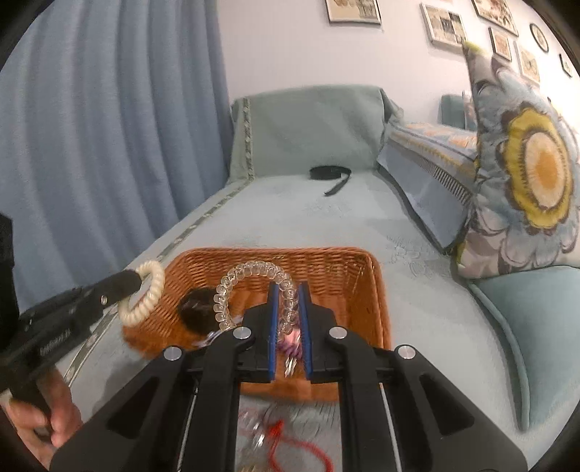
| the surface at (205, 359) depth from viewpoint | 6.2 cm |
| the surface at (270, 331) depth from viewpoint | 8.1 cm |
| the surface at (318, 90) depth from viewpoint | 91.5 cm |
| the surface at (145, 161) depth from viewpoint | 61.8 cm |
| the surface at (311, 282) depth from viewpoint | 29.4 cm |
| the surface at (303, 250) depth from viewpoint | 29.3 cm |
